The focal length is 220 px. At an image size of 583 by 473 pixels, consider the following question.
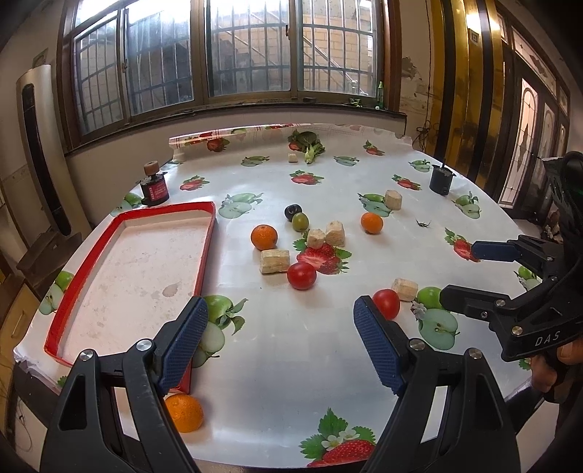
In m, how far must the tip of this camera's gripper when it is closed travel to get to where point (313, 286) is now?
0.13

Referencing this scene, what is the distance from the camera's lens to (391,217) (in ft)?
1.21

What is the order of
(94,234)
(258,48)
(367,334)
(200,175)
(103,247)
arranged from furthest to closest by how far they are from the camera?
(258,48) → (200,175) → (94,234) → (103,247) → (367,334)

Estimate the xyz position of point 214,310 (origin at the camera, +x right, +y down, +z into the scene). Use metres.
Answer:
(-0.072, 0.078, 0.231)

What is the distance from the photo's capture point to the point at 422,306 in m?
0.22

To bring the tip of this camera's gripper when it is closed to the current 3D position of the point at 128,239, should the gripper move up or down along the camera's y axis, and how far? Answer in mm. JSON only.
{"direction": "up", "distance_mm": 34}

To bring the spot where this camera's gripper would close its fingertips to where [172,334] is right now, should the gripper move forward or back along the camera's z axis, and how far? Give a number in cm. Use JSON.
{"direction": "back", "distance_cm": 5.0}

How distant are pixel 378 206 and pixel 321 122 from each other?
3.729 feet

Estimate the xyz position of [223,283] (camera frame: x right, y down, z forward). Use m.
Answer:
(-0.068, 0.055, 0.262)

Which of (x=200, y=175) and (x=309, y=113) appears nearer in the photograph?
(x=200, y=175)

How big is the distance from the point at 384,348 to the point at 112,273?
350 mm

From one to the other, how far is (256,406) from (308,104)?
4.769 ft

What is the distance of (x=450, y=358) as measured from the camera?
6.0cm

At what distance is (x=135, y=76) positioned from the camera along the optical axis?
111.9 cm

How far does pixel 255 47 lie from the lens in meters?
1.12

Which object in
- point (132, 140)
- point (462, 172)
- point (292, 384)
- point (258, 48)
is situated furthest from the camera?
point (132, 140)

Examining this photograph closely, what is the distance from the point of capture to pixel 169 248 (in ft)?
1.02

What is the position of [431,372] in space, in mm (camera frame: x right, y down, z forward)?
(53, 47, 55)

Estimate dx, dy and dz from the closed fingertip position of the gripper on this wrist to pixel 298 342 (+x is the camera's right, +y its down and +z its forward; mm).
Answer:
(18, 65, 68)

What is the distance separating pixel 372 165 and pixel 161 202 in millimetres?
557

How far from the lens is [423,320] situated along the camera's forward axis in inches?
8.08

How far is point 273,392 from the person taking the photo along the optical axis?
0.16 metres

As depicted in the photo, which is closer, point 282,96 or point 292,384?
point 292,384

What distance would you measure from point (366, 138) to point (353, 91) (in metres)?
0.99

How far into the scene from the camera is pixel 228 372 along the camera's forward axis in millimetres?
174

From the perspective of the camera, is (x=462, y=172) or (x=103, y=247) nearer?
(x=103, y=247)

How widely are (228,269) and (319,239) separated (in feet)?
0.41
